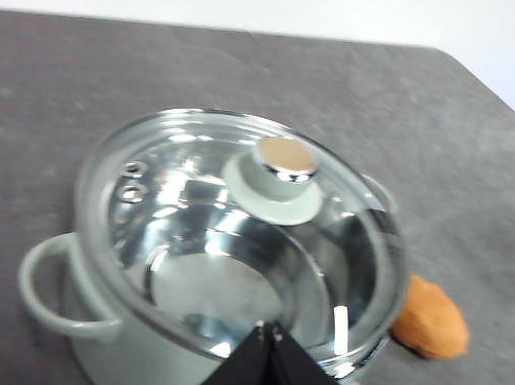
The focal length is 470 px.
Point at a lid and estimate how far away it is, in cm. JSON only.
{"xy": [223, 223], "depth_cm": 42.3}
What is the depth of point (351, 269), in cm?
38.6
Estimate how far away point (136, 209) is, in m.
0.352
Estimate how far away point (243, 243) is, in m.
0.436
